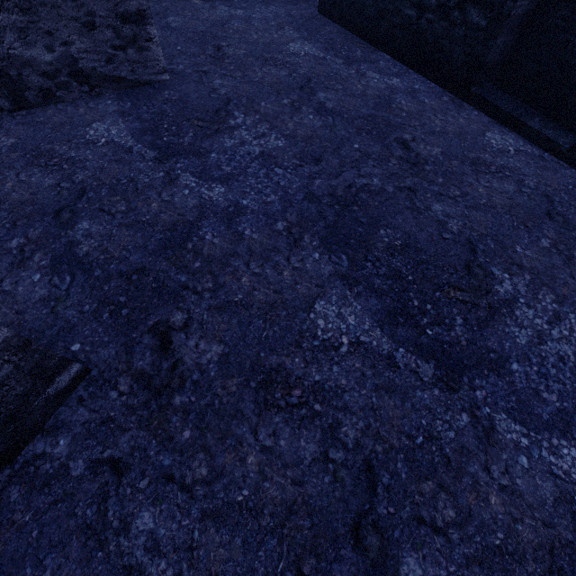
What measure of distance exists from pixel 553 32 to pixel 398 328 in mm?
3980

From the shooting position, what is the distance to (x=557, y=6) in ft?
10.3

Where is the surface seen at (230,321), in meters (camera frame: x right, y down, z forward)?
(-0.43, 0.25, 2.15)

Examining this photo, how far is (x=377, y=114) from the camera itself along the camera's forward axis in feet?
12.1

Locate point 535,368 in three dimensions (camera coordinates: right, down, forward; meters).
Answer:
(1.79, 0.58, 2.08)

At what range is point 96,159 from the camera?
299 cm

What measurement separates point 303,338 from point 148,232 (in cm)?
165

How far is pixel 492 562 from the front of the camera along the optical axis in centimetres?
152

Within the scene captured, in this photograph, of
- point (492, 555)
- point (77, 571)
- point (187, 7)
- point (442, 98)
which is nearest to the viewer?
point (77, 571)

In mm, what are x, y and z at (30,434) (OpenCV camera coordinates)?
(-1496, 849, 1671)

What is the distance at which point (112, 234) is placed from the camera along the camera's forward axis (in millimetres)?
2508

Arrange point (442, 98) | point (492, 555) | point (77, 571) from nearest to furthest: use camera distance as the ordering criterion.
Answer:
1. point (77, 571)
2. point (492, 555)
3. point (442, 98)

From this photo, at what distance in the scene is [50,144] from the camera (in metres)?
3.08

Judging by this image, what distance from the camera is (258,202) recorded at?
9.18 ft

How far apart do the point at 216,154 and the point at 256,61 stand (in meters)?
2.24

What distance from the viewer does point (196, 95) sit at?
372 centimetres

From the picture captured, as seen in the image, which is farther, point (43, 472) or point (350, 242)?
point (350, 242)

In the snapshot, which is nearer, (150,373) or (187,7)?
(150,373)

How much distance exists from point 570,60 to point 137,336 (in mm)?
5247

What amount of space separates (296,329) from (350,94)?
3.55m

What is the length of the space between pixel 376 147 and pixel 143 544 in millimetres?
3918

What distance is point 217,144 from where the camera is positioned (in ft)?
10.6

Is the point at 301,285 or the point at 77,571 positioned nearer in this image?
the point at 77,571
